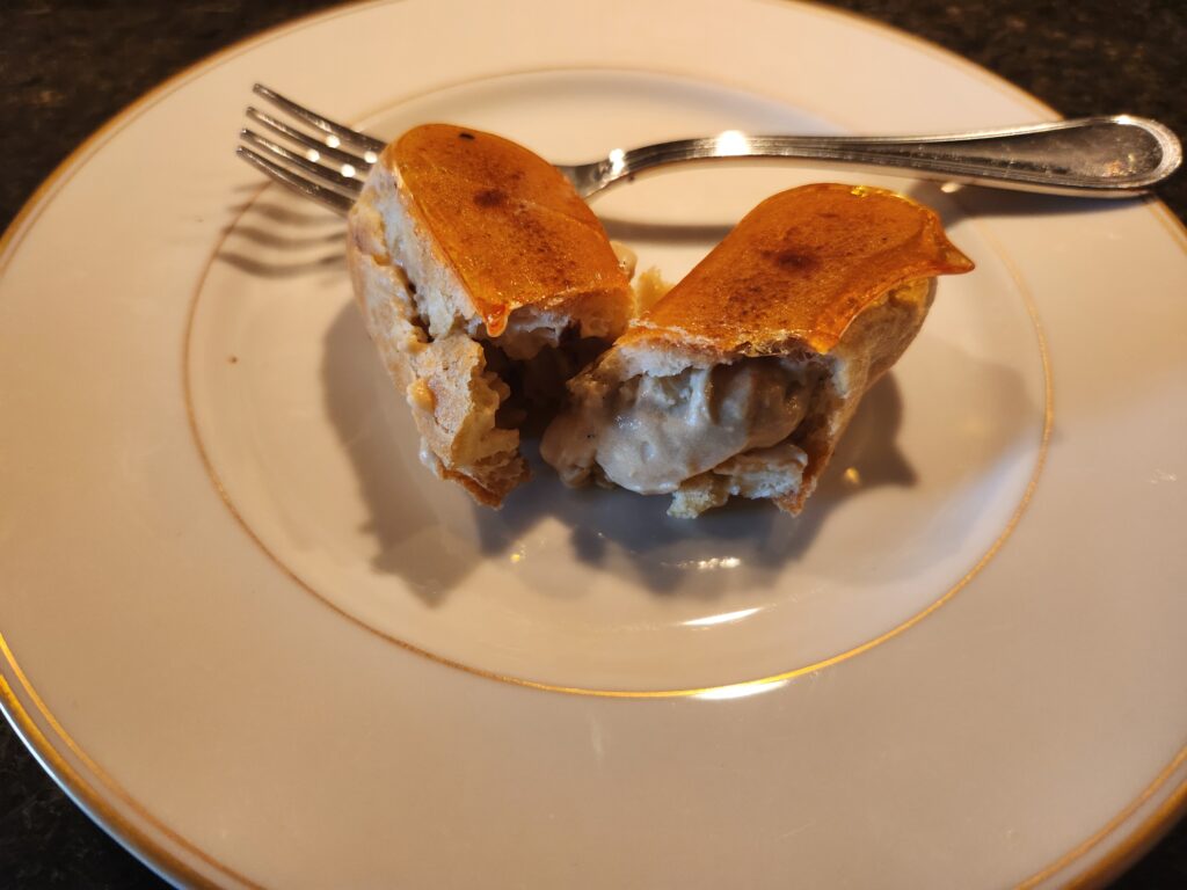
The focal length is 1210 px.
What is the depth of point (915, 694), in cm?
19.4
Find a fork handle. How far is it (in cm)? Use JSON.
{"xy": [955, 157], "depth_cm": 26.6}
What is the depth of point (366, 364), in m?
0.24
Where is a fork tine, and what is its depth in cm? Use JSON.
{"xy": [319, 121], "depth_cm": 27.1}
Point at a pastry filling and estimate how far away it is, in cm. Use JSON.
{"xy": [684, 425], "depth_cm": 21.1}
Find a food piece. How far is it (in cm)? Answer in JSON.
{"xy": [758, 351], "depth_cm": 20.1}
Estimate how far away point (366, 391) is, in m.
0.24
